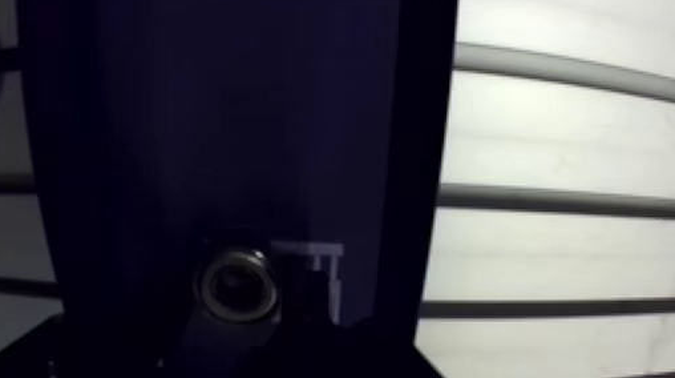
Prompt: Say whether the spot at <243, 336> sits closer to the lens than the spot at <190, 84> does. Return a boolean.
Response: false

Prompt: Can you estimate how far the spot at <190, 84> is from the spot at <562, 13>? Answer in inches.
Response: Estimated: 5.0 in.

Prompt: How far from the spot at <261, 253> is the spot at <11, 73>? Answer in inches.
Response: About 4.6 in.

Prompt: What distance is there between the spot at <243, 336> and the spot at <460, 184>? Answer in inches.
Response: It's about 4.1 in.

